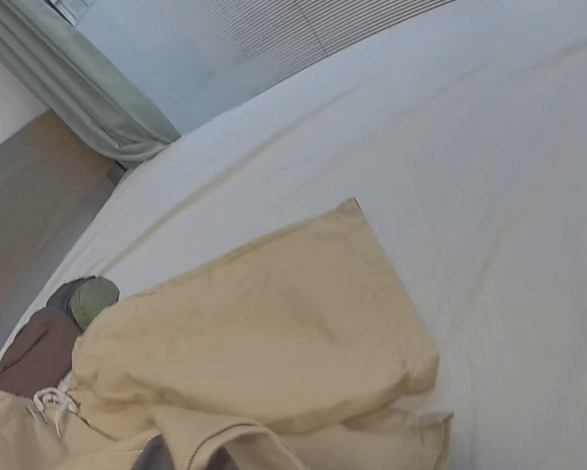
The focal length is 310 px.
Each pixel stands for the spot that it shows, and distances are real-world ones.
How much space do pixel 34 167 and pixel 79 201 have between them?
0.230m

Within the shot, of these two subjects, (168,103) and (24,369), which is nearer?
(24,369)

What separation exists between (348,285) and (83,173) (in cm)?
125.4

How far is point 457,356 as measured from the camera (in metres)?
0.214

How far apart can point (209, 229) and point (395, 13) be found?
107.8 centimetres

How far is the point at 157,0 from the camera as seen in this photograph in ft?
3.393

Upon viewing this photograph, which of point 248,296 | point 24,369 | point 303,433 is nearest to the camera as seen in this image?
point 303,433

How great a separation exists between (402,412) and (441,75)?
21.21 inches

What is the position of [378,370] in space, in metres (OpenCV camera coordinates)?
(0.065, 0.093, 0.220)

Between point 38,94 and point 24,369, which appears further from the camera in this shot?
point 38,94

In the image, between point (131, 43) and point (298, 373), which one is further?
point (131, 43)

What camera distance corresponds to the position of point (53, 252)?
894 millimetres

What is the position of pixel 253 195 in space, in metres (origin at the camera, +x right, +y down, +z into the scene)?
(-0.065, -0.066, 0.528)

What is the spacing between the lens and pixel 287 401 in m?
0.212

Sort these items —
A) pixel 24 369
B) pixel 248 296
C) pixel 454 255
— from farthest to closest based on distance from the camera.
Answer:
pixel 24 369
pixel 248 296
pixel 454 255

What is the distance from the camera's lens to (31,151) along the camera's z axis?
92.1 centimetres

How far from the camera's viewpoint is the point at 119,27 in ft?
3.467

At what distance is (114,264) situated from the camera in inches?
24.15

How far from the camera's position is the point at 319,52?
1.153m

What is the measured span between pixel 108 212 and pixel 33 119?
59.7 cm

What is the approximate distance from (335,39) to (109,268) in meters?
1.104

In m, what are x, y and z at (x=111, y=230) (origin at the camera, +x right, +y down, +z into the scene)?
(-0.514, -0.024, 0.803)

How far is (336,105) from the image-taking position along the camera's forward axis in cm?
64.5
